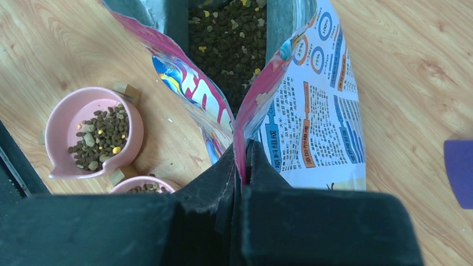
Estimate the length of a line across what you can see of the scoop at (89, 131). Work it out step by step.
Physical size: about 13.4 cm
Opposite edges: (44, 138), (142, 125)
Apparent size = sqrt((142 - 44)^2 + (138 - 125)^2) = 99 px
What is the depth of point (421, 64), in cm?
39.5
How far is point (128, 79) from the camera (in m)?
0.432
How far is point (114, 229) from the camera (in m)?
0.032
